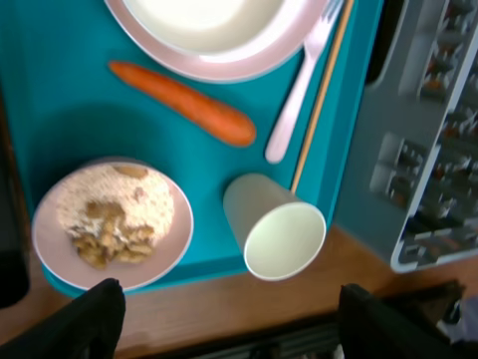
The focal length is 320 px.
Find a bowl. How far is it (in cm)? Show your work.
Pixel: (62, 260)
Edges: (32, 223), (193, 223)
Size in pixels = 193 - 32 = 161 px
True size ≈ 12.3 cm
Distance = focal length * true size / size in pixels = 320 * 12.3 / 161 = 24.4 cm
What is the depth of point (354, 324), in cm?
8.4
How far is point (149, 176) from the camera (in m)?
0.273
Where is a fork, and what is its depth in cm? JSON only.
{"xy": [316, 40], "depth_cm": 28.3}
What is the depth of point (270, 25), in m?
0.264
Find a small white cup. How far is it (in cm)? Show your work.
Pixel: (278, 224)
Edges: (223, 202), (313, 259)
Size in pixels = sqrt((313 - 223)^2 + (259 - 202)^2) = 107 px
True size ≈ 9.9 cm
Distance = focal length * true size / size in pixels = 320 * 9.9 / 107 = 29.6 cm
